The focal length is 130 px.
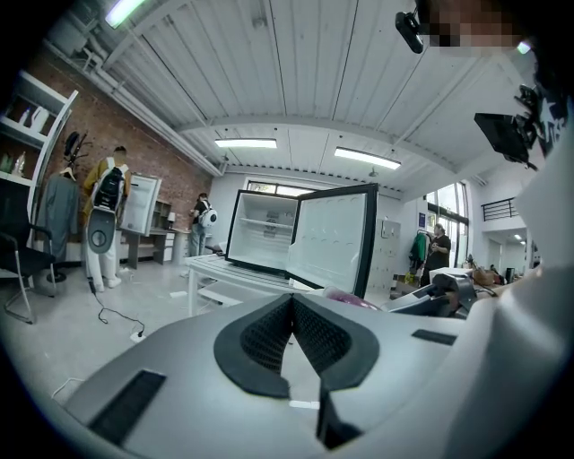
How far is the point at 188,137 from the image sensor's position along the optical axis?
2.434 metres

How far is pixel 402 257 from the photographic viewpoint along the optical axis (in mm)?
3301

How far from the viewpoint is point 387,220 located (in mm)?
2953

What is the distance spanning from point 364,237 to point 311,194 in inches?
13.93

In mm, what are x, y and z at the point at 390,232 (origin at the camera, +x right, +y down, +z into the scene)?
(2533, 100, 2923)

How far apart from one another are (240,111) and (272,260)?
8.219ft

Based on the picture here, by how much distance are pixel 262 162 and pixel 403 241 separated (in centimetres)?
473.1

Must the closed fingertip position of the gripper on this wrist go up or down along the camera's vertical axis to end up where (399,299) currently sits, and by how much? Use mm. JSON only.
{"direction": "down", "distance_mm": 54}

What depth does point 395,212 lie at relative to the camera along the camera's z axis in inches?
133.58

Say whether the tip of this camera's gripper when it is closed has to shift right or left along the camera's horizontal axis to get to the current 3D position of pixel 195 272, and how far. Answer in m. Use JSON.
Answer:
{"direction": "left", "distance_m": 0.577}

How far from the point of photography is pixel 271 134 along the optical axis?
2.371 m

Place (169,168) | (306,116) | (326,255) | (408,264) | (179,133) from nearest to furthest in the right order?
(326,255), (306,116), (179,133), (169,168), (408,264)

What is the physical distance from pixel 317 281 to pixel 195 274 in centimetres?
73.1

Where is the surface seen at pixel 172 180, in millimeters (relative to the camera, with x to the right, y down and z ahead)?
(-2745, -1136, 2519)

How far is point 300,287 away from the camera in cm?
66.4

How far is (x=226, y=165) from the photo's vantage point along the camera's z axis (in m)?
3.860

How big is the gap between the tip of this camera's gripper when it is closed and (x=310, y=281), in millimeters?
482

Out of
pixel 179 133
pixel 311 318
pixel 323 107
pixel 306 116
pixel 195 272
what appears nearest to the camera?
pixel 311 318

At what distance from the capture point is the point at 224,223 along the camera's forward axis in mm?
3871

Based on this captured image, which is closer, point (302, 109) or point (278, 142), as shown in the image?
point (302, 109)

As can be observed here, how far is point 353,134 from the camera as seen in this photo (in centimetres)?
175.9

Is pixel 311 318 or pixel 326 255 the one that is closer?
pixel 311 318

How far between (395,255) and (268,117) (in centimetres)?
406.3

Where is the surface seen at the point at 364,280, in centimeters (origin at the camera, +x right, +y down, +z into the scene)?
(26.5, 18.2, 42.4)

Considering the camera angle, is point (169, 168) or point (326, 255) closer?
point (326, 255)

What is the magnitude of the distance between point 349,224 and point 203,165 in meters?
4.144

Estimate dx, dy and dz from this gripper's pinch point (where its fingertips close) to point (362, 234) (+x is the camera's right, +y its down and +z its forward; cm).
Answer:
(26.2, -3.2, 35.0)
